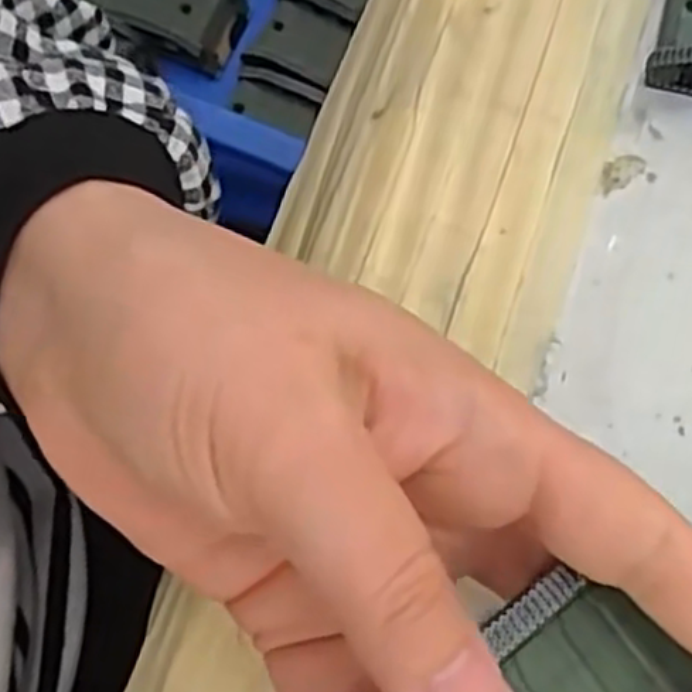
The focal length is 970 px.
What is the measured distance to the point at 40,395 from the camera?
0.600ft

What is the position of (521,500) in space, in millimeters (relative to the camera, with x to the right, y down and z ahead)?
(32, 28, 174)

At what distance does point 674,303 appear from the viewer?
250 millimetres

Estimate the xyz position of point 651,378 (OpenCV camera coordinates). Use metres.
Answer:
(0.077, 0.008, 0.243)

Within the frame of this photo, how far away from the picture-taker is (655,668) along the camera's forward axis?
0.604ft

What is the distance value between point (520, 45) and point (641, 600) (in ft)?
0.504

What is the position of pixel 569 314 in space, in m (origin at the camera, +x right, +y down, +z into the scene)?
(0.057, -0.008, 0.247)

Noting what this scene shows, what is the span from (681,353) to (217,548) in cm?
13.1

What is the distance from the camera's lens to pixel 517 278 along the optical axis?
24.6 cm

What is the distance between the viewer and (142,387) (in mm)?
159

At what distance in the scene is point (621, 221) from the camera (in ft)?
0.840

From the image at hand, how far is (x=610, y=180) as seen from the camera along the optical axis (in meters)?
0.259

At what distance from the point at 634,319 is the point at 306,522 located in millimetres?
135

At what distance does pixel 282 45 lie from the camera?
462mm

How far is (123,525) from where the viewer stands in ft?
0.610
